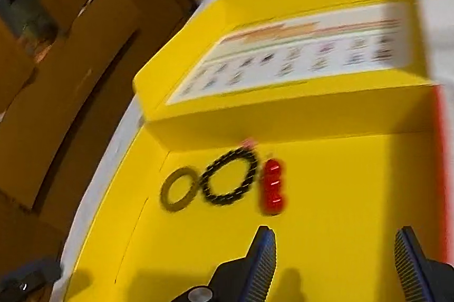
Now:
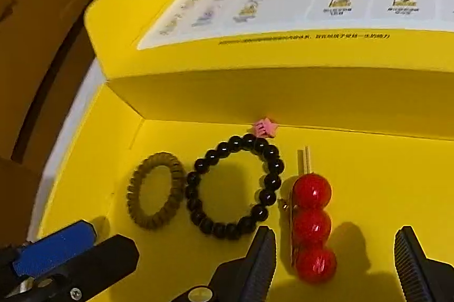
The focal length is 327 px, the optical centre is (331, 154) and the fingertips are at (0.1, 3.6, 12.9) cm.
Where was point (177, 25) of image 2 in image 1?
[192, 89]
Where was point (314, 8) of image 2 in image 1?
[272, 73]
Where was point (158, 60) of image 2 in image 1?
[182, 108]
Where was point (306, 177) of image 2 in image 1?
[271, 160]
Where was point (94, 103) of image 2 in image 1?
[135, 140]
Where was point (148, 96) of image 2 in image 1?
[173, 133]
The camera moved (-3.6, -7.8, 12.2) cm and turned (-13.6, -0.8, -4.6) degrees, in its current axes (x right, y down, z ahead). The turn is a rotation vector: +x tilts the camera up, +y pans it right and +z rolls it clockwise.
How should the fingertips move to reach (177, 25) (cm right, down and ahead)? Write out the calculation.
Same point in image 1: (192, 89)
Lens distortion: too large to triangulate
Depth by eye ≈ 20.8 cm
Right of the camera ≈ -11.3 cm
Down from the camera ≈ -9.5 cm
Offset = (right, down, depth) - fingertips = (-11.3, -9.5, 20.8) - (0.1, 3.6, 12.9) = (-11.4, -13.1, 7.9) cm
Is that point where the fingertips would close? no
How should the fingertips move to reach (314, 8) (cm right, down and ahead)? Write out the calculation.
Same point in image 1: (272, 73)
Lens distortion: significant, but it mostly cancels in the depth
Corrected for the turn = (272, 73) rotated by (13.6, 0.8, 4.6) degrees = (282, -21)
Parallax in x = 282 - 314 = -32 px
Pixels from centre = 282 - 331 = -49 px
Depth = (focal length * move right - pixels from centre * move ahead) / parallax = (327 * (-3.6) - (-49) * 12.2) / (-32) = (-1177.2 - (-597.8)) / (-32) = -579.4 / (-32) = 18.1 cm
Right of the camera ≈ -1.1 cm
Down from the camera ≈ -8.7 cm
Offset = (right, down, depth) - fingertips = (-1.1, -8.7, 18.1) - (0.1, 3.6, 12.9) = (-1.2, -12.3, 5.2) cm
Is that point where the fingertips would close? no
